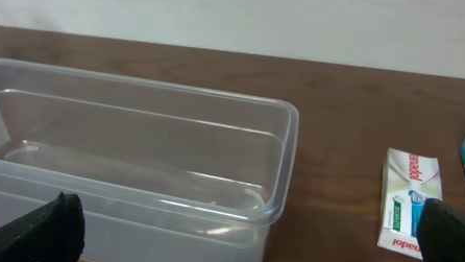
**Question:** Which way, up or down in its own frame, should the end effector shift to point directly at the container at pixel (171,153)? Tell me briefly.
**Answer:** Move down.

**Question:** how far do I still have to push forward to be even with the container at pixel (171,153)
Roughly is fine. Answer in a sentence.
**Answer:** Ignoring sideways offset, the container at pixel (171,153) is ahead of the fingertips along the gripper's axis by 22cm.

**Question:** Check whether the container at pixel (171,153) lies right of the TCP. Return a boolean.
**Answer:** false

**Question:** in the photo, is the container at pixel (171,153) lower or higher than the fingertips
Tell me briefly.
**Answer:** The container at pixel (171,153) is higher in the photo.

